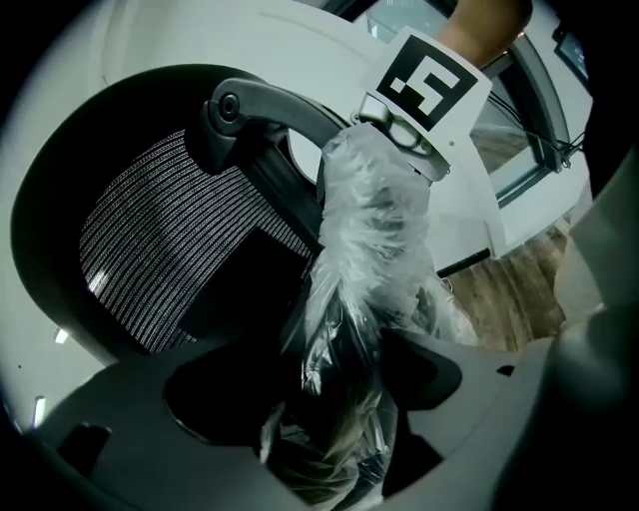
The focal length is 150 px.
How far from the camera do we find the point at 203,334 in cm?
44.2

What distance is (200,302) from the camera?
0.48 metres
